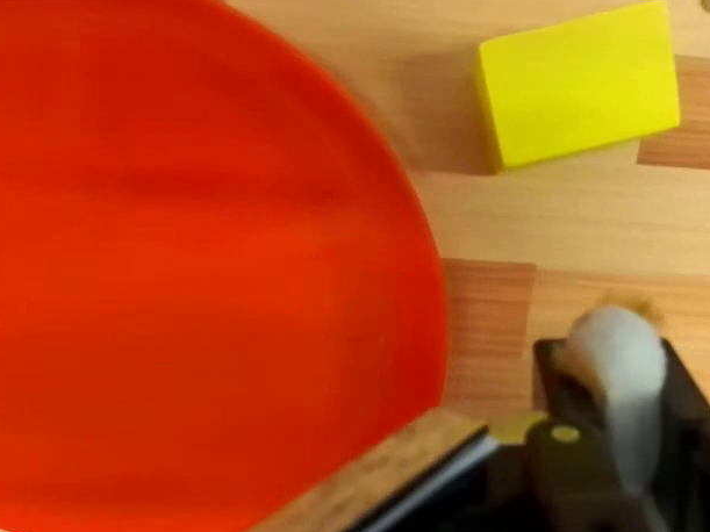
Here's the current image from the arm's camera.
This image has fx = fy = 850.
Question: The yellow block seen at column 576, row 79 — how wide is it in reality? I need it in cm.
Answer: 2.7 cm

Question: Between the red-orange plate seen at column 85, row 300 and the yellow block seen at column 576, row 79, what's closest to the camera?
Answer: the yellow block

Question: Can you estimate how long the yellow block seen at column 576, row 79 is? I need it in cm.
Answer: 4.1 cm

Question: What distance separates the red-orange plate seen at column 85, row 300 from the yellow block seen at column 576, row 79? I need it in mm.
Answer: 140 mm

